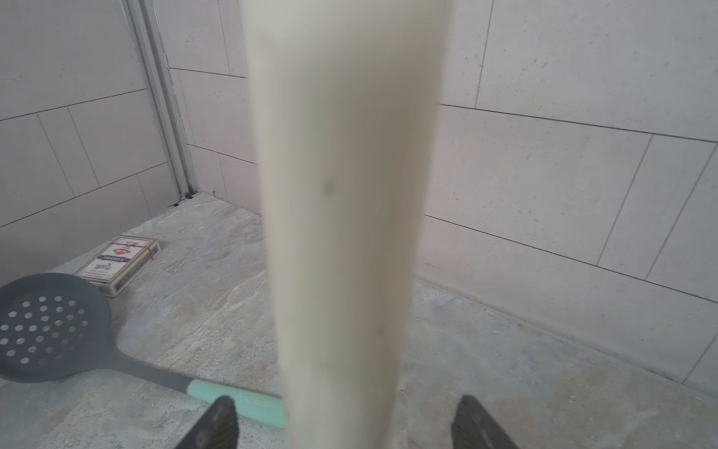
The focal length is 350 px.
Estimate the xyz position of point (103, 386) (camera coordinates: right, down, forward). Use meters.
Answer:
(-0.244, 0.144, 0.323)

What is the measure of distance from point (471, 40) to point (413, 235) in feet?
0.98

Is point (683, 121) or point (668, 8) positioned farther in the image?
point (683, 121)

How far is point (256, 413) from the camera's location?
11.81 inches

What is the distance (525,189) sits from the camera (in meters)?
0.33

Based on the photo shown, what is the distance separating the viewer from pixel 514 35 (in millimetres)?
280

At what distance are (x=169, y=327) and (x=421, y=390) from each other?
0.907 ft

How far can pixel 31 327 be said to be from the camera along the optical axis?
33.7 cm

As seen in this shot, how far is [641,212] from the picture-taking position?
0.30 metres

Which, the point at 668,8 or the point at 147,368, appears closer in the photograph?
the point at 668,8

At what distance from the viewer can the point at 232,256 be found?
481 mm

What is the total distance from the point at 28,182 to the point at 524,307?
66.2 centimetres

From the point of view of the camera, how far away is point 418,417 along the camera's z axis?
302 mm

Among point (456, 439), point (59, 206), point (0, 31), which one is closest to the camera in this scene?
point (456, 439)

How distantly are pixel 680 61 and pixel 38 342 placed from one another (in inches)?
23.18

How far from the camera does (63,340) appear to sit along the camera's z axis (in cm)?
34.6

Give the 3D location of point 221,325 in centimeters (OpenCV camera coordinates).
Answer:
(-15.4, 10.5, 38.2)

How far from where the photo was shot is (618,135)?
281mm

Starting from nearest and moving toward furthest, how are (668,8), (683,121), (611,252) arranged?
(668,8) → (683,121) → (611,252)

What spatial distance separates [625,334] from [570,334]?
0.04 meters

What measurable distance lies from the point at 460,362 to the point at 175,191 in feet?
1.87

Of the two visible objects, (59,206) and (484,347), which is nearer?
(484,347)

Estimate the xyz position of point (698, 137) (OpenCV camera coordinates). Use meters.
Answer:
(0.244, -0.059, 0.260)
